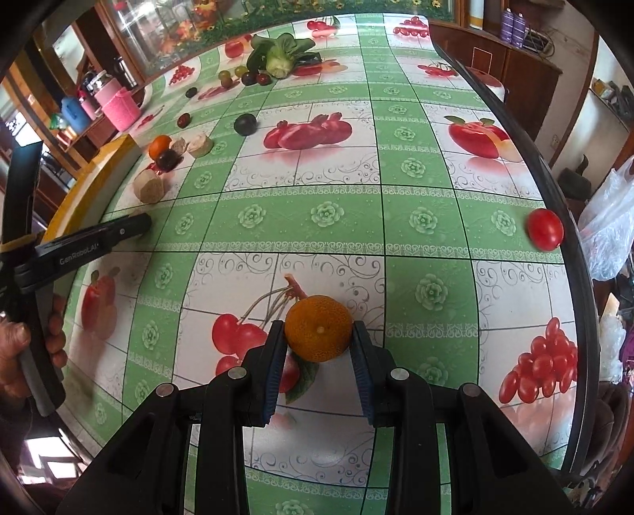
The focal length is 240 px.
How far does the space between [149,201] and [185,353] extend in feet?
0.55

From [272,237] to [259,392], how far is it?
113 millimetres

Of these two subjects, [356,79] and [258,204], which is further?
[356,79]

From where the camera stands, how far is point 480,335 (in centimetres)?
11.3

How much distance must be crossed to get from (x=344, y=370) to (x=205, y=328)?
92 mm

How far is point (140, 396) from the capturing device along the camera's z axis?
0.426 feet

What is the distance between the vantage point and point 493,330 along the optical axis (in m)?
0.11

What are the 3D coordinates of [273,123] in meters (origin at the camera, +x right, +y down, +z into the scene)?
(-0.046, -0.156, 0.234)

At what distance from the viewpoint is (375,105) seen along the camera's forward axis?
8.64 inches

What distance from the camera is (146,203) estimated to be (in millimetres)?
220

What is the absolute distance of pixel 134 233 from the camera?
17.7 centimetres

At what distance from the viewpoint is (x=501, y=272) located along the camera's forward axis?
0.409ft

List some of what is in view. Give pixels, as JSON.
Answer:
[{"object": "red tomato", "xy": [545, 234]}]

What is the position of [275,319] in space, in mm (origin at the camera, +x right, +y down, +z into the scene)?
(-23, 32, 139)

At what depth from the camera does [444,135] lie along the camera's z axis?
185 millimetres

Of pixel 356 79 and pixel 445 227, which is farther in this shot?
pixel 356 79

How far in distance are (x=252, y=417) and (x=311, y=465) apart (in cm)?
7.4

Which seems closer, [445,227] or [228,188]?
[445,227]
